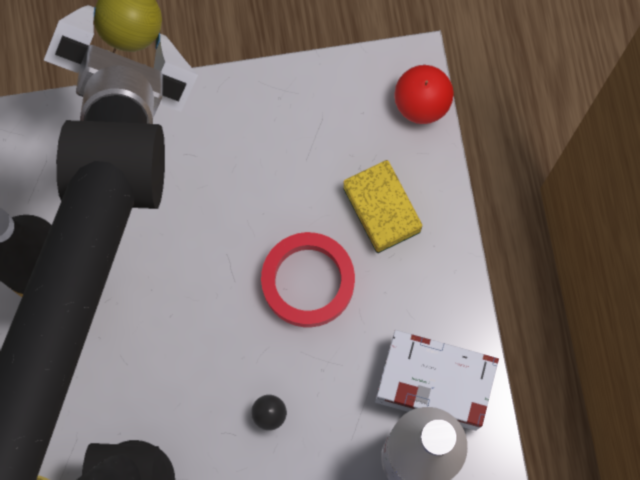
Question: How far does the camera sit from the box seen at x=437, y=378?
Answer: 4.3 ft

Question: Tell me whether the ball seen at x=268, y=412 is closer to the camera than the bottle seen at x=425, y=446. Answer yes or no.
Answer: no

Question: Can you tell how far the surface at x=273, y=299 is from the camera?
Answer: 4.5 ft

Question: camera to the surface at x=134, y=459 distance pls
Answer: 4.0 ft

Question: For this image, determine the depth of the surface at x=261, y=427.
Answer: 4.4 ft

